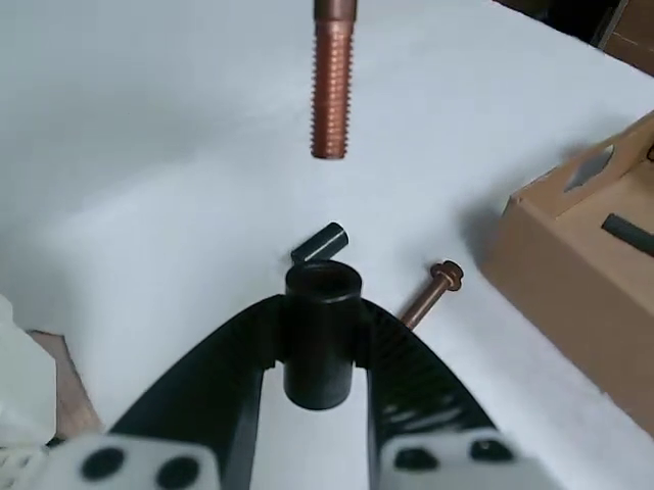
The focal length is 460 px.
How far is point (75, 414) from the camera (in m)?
0.221
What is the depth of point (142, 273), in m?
0.275
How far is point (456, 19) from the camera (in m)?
0.477
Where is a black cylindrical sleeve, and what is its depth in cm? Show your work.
Pixel: (320, 352)
Edges: (283, 331), (353, 339)
Span in pixels = sqrt((353 - 283)^2 + (339 - 331)^2) = 70 px
Physical span: about 1.9 cm
Distance from the camera = focal length * physical span / span in pixels = 460 * 1.9 / 70 = 12.5 cm
